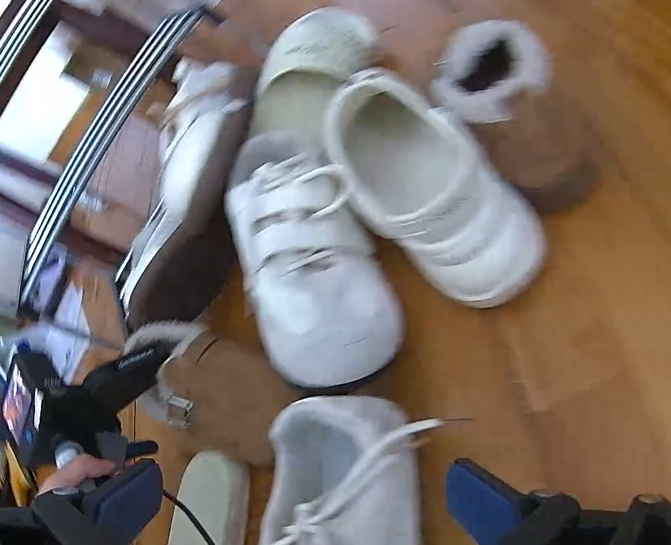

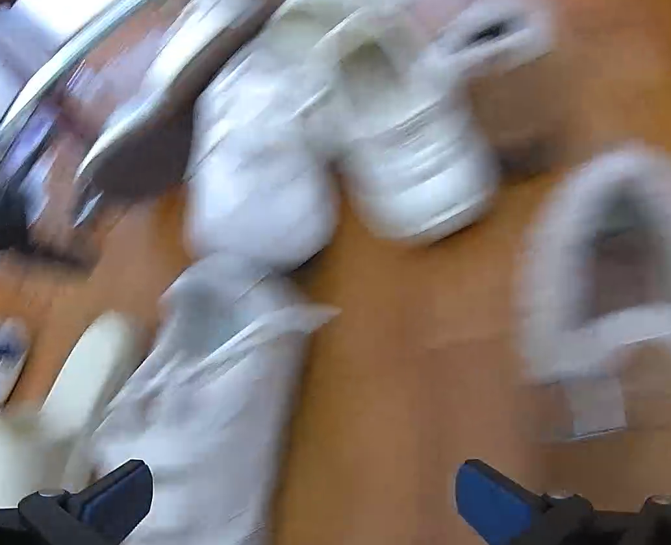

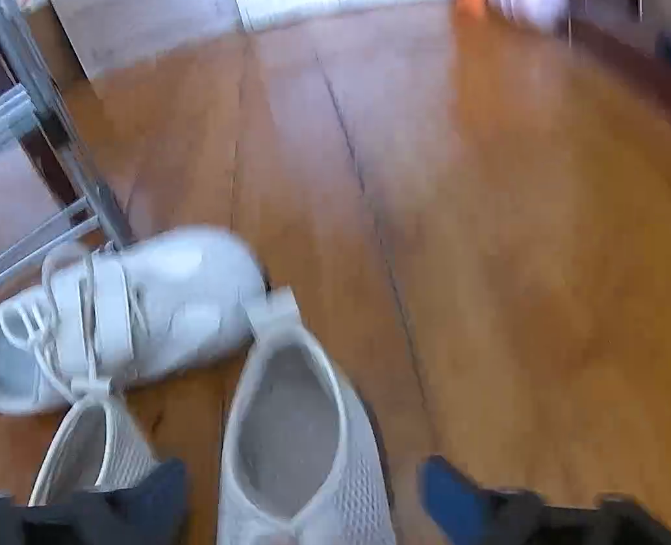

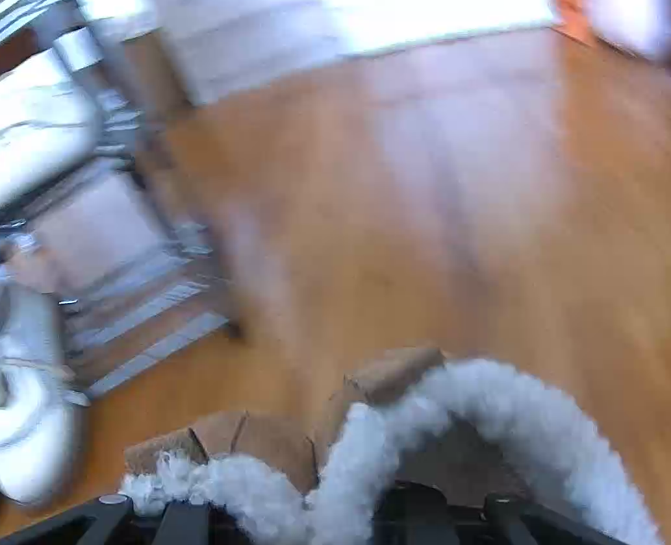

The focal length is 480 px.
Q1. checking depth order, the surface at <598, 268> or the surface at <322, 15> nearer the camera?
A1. Closer: the surface at <598, 268>

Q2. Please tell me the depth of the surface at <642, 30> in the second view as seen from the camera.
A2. Roughly 14.5 in.

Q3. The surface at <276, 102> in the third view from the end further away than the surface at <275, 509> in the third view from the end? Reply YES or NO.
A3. YES

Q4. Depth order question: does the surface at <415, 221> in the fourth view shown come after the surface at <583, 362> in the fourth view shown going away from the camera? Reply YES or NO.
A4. YES

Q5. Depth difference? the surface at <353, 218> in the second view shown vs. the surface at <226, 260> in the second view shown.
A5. 2.1 in.

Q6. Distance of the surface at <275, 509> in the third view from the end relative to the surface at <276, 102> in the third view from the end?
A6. approx 11.8 in

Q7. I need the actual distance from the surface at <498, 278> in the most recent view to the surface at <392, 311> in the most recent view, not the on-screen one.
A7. Somewhere around 3.6 in.

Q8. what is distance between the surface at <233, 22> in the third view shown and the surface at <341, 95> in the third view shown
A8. Roughly 26.2 in.

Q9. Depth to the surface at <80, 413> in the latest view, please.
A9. Roughly 15.1 in from the viewpoint.

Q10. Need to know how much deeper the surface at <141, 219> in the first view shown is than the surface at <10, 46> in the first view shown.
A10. Close to 14.7 in.

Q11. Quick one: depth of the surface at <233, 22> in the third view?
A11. I'd say 43.5 in.

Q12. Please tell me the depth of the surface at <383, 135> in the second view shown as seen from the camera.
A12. Depth: 12.6 in.

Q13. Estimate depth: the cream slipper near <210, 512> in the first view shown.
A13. 15.1 in from the camera.

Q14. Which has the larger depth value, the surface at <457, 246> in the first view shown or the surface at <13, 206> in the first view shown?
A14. That's the surface at <13, 206> in the first view shown.

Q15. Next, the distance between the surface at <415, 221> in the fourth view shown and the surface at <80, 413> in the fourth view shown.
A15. About 14.5 in.

